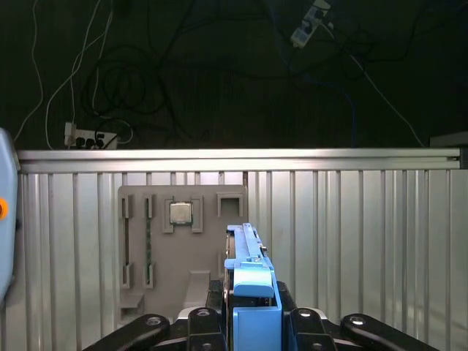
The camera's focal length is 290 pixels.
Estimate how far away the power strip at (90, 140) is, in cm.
124.4
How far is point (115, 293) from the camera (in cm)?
47.6
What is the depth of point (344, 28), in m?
1.311
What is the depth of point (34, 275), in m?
0.468
